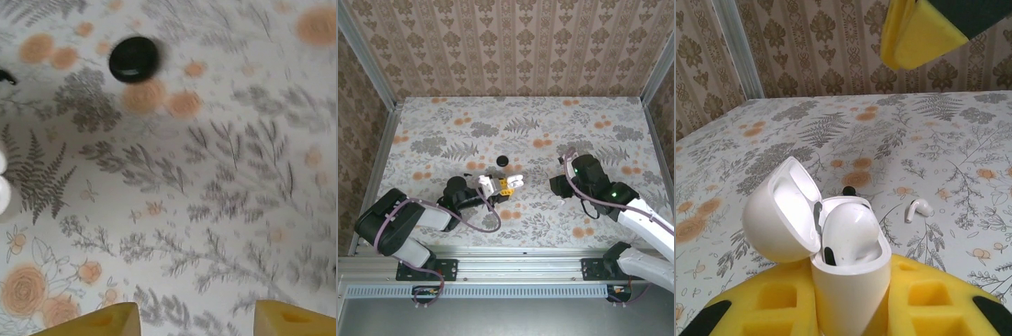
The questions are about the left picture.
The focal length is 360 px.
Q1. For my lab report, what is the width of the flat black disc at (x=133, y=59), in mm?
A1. 48

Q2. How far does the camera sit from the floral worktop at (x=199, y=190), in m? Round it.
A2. 0.29

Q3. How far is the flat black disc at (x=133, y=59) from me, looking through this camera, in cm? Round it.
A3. 32

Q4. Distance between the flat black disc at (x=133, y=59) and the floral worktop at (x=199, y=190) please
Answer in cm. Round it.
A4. 14

